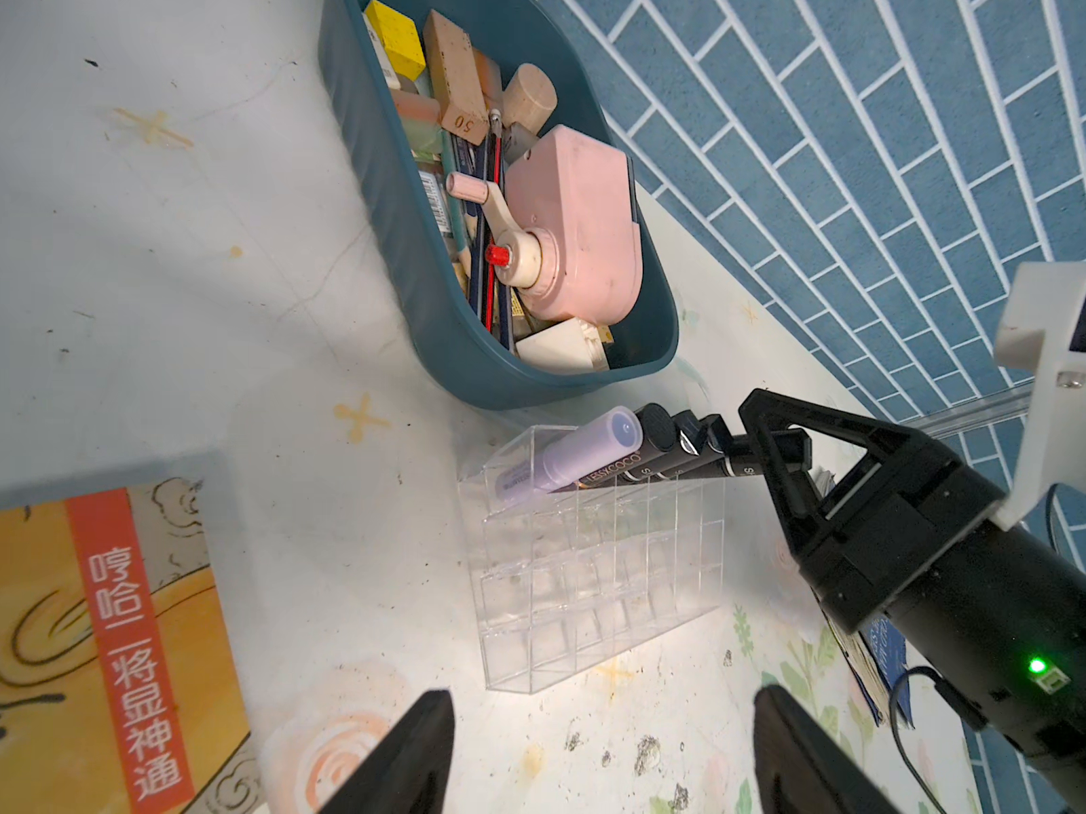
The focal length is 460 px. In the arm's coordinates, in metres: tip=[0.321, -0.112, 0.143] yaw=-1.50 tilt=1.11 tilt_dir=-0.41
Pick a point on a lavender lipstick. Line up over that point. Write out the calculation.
Lavender lipstick: pixel (573, 450)
Going straight down, the gripper lands at: (381, 683)
Error right in the image ~ 0.027 m
Error up in the image ~ 0.075 m
Image right, in the arm's axes = (cos(yaw), sin(yaw)) = (cos(-1.50), sin(-1.50)) = (0.071, -0.997)
Image up, in the arm's axes = (-sin(yaw), cos(yaw)) = (0.997, 0.071)
Move = error right * image right + error up * image up = 0.027 * (0.071, -0.997) + 0.075 * (0.997, 0.071) = (0.077, -0.022) m
Target = tip + move = (0.321, -0.112) + (0.077, -0.022) = (0.398, -0.134) m
Length of the move = sqrt(0.077**2 + (-0.022)**2) = 0.080 m
Lined up already (within 0.02 m)? 0.080 >= 0.02, so no
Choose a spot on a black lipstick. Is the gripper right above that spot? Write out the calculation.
Black lipstick: pixel (742, 466)
Going straight down, the gripper lands at: (381, 683)
Error right in the image ~ 0.109 m
Error up in the image ~ 0.083 m
Image right, in the arm's axes = (cos(yaw), sin(yaw)) = (cos(-1.50), sin(-1.50)) = (0.071, -0.997)
Image up, in the arm's axes = (-sin(yaw), cos(yaw)) = (0.997, 0.071)
Move = error right * image right + error up * image up = 0.109 * (0.071, -0.997) + 0.083 * (0.997, 0.071) = (0.090, -0.103) m
Target = tip + move = (0.321, -0.112) + (0.090, -0.103) = (0.411, -0.215) m
Length of the move = sqrt(0.090**2 + (-0.103)**2) = 0.137 m
Lined up (within 0.02 m)? 0.137 >= 0.02, so no
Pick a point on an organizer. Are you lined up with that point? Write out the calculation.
Organizer: pixel (586, 585)
Going straight down, the gripper lands at: (381, 683)
Error right in the image ~ 0.104 m
Error up in the image ~ 0.045 m
Image right, in the arm's axes = (cos(yaw), sin(yaw)) = (cos(-1.50), sin(-1.50)) = (0.071, -0.997)
Image up, in the arm's axes = (-sin(yaw), cos(yaw)) = (0.997, 0.071)
Move = error right * image right + error up * image up = 0.104 * (0.071, -0.997) + 0.045 * (0.997, 0.071) = (0.052, -0.100) m
Target = tip + move = (0.321, -0.112) + (0.052, -0.100) = (0.373, -0.212) m
Length of the move = sqrt(0.052**2 + (-0.100)**2) = 0.113 m
Lined up (within 0.02 m)? 0.113 >= 0.02, so no
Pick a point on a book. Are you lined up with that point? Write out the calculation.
Book: pixel (72, 633)
Going straight down, the gripper lands at: (381, 683)
Error right in the image ~ -0.088 m
Error up in the image ~ 0.013 m
Image right, in the arm's axes = (cos(yaw), sin(yaw)) = (cos(-1.50), sin(-1.50)) = (0.071, -0.997)
Image up, in the arm's axes = (-sin(yaw), cos(yaw)) = (0.997, 0.071)
Move = error right * image right + error up * image up = -0.088 * (0.071, -0.997) + 0.013 * (0.997, 0.071) = (0.007, 0.089) m
Target = tip + move = (0.321, -0.112) + (0.007, 0.089) = (0.328, -0.023) m
Length of the move = sqrt(0.007**2 + 0.089**2) = 0.089 m
Lined up (within 0.02 m)? 0.089 >= 0.02, so no
